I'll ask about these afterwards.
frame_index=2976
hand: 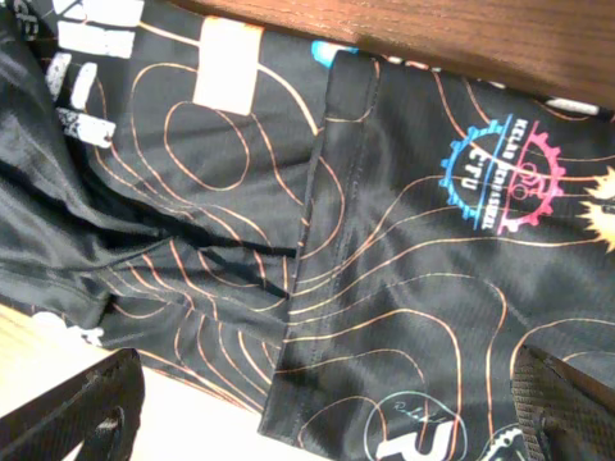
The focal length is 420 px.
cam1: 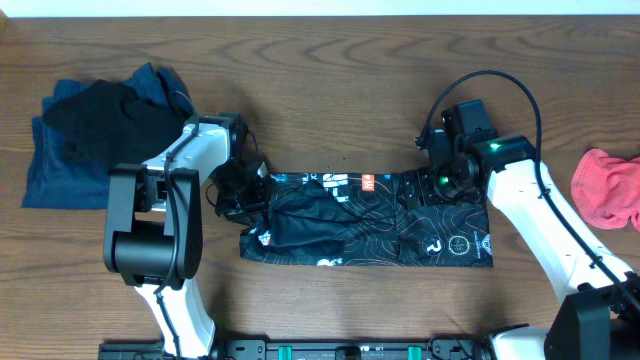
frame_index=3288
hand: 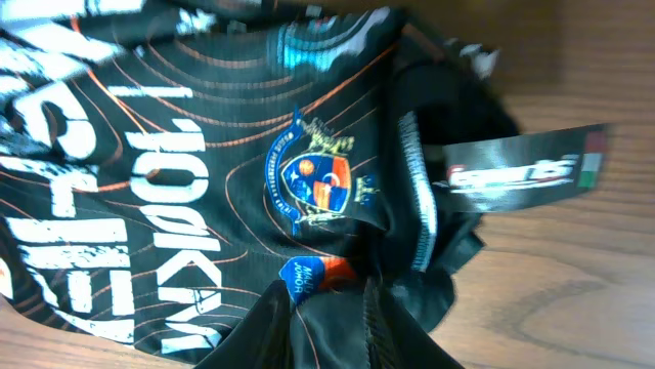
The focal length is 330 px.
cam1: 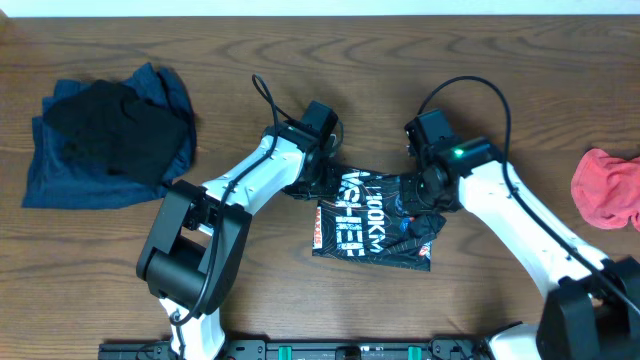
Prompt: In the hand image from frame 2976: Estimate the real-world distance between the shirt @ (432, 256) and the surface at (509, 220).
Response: They're about 1.2 inches apart.

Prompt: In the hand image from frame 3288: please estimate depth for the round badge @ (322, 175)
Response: That's 5.2 inches.

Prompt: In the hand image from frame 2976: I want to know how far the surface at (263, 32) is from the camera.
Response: 6.8 inches.

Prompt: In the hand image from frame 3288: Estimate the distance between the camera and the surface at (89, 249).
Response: 6.3 inches or so.

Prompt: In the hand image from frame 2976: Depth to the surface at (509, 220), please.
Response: Estimated at 5.9 inches.

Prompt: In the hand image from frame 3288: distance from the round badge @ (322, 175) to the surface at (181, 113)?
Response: Roughly 2.4 inches in a straight line.

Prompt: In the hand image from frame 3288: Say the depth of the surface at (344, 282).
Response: The camera is 5.9 inches from the surface at (344, 282).

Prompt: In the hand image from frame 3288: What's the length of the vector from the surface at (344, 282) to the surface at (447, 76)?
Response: roughly 3.8 inches

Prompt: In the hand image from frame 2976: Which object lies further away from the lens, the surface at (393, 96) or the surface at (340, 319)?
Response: That would be the surface at (340, 319).

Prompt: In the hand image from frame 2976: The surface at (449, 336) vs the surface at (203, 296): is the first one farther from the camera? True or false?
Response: false

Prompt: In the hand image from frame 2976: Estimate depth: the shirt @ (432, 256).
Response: It's roughly 6.4 inches from the lens.

